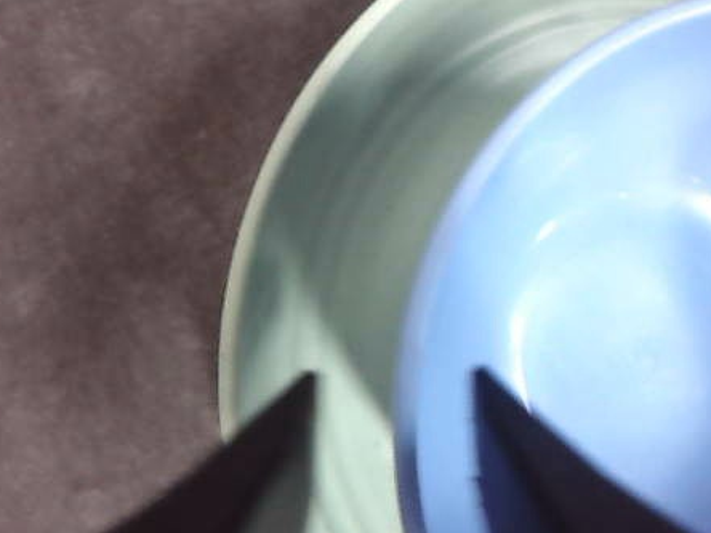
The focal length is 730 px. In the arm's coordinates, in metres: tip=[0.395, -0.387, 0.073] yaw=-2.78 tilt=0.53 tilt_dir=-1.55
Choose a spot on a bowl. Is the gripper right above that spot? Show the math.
Bowl: at (674, 312)
Spot straight below the gripper: (403, 390)
Offset right in the picture ≈ 0.066 m
Offset up in the picture ≈ 0.013 m
Picture right, in the arm's axes = (cos(yaw), sin(yaw)) = (cos(-2.78), sin(-2.78)) = (-0.935, -0.354)
Picture up, in the arm's axes = (-sin(yaw), cos(yaw)) = (0.354, -0.935)
Move = offset right * picture right + offset up * picture up = 0.066 * (-0.935, -0.354) + 0.013 * (0.354, -0.935) = (-0.057, -0.036) m
Goal = tip + move = (0.395, -0.387) + (-0.057, -0.036) = (0.338, -0.423) m
Distance to move = sqrt((-0.057)^2 + (-0.036)^2) = 0.067 m
Lined up (within 0.02 m)? 0.067 >= 0.02, so no
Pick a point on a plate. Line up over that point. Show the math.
Plate: at (340, 199)
Spot straight below the gripper: (403, 390)
Offset right in the picture ≈ -0.009 m
Offset up in the picture ≈ 0.036 m
Picture right, in the arm's axes = (cos(yaw), sin(yaw)) = (cos(-2.78), sin(-2.78)) = (-0.935, -0.354)
Picture up, in the arm's axes = (-sin(yaw), cos(yaw)) = (0.354, -0.935)
Move = offset right * picture right + offset up * picture up = -0.009 * (-0.935, -0.354) + 0.036 * (0.354, -0.935) = (0.021, -0.030) m
Goal = tip + move = (0.395, -0.387) + (0.021, -0.030) = (0.416, -0.417) m
Distance to move = sqrt(0.021^2 + (-0.030)^2) = 0.037 m
Lined up to begin with (within 0.02 m)? 0.037 >= 0.02, so no
